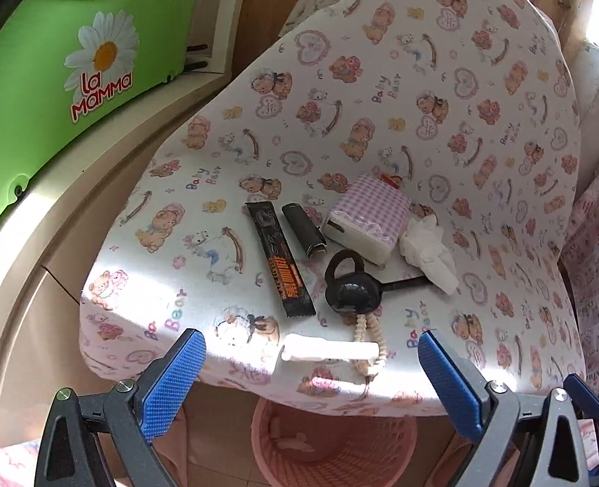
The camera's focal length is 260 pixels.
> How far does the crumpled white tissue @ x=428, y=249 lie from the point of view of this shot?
0.190 m
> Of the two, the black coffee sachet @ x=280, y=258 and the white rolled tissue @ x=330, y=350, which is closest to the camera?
the white rolled tissue
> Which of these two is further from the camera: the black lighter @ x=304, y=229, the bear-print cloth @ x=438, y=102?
the bear-print cloth
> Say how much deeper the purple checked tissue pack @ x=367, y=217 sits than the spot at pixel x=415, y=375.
0.041 m
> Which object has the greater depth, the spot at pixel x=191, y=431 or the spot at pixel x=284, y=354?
the spot at pixel x=191, y=431
